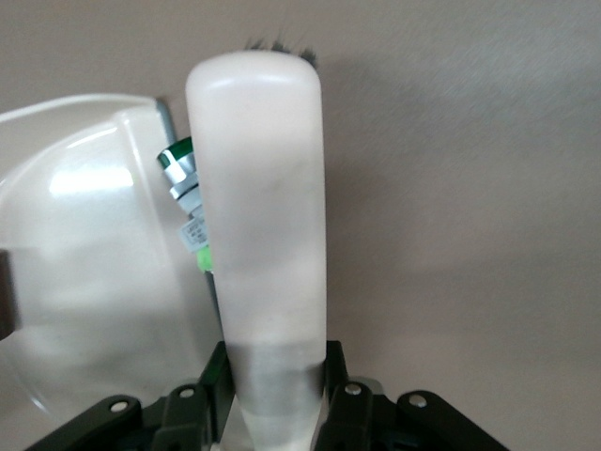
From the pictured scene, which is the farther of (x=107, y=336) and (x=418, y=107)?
(x=107, y=336)

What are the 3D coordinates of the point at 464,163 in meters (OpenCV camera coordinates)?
(0.078, -0.031, 0.176)

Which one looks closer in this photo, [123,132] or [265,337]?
[265,337]

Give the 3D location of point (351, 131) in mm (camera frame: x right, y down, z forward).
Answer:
(24, -47, 179)

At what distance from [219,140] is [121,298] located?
0.514ft

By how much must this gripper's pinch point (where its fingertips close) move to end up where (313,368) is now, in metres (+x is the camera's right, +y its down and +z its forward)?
(0.015, -0.007, -0.029)

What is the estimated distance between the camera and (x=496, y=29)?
0.161 meters

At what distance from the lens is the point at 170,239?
205 mm

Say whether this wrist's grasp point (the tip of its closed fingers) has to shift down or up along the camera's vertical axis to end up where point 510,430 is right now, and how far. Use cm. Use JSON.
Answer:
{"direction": "down", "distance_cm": 5.7}

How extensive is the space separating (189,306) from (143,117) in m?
0.108

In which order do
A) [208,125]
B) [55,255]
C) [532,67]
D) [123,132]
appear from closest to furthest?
[208,125] < [532,67] < [123,132] < [55,255]

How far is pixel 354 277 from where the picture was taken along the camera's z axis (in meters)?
0.196

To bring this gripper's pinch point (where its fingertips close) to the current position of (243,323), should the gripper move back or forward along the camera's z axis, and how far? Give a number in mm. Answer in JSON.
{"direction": "back", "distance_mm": 38}

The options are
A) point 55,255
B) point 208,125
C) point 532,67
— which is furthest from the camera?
point 55,255

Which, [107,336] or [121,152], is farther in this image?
[107,336]

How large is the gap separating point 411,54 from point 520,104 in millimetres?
55

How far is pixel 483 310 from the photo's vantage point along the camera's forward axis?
19.2cm

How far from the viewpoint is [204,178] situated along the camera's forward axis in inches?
4.51

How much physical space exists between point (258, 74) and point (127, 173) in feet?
0.426

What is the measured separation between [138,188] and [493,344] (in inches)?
8.35

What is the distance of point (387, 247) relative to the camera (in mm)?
190

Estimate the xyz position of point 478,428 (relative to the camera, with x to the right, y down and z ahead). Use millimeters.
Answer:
(47, 54, 95)

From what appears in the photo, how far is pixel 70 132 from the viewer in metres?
0.195

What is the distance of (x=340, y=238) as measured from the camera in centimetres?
19.2

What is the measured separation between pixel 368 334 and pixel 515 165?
0.375ft

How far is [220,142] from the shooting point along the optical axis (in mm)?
106

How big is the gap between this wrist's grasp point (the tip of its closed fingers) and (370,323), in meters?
0.062
